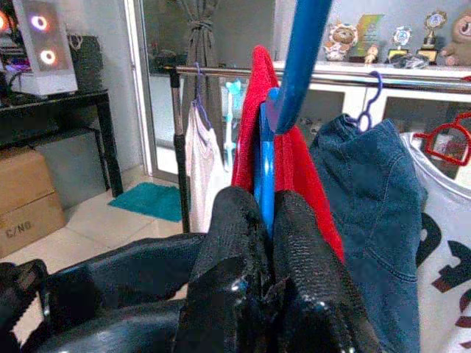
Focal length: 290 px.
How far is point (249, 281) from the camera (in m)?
0.057
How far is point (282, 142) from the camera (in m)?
0.128
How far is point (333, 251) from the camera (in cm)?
6.7
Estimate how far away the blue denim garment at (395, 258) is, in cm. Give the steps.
Actual span ≈ 32.5 cm
Edges: (352, 125), (419, 331)
Span in pixels = √((419 - 352)² + (331 - 125)²) = 217 px
Depth = focal length × actual span / span in pixels = 290 × 32.5 / 217 = 43.4 cm
